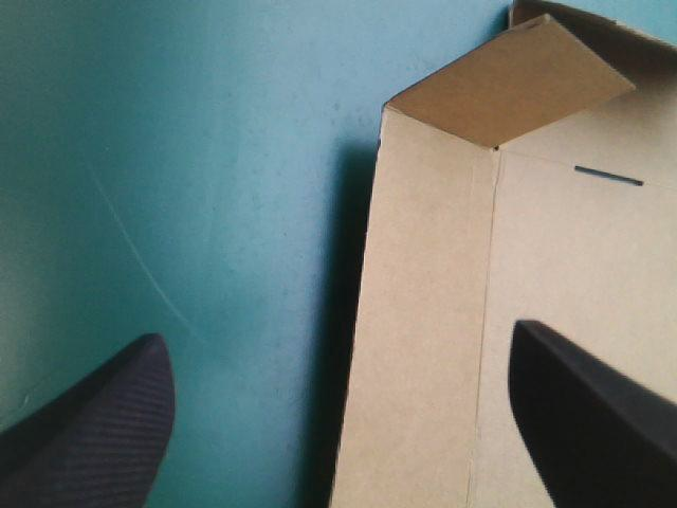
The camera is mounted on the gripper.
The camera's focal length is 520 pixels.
**Question:** What depth does the camera see the point at x=615, y=473 at? Tell me briefly.
**Answer:** I'd estimate 0.080 m.

**Question:** Give the depth of the point at x=275, y=385 relative to the camera. Tell me briefly.
**Answer:** Depth: 0.283 m.

**Question:** Between the point at x=635, y=332 and the point at x=117, y=388, which is at greater depth? Tell me briefly.
**Answer:** The point at x=635, y=332 is farther.

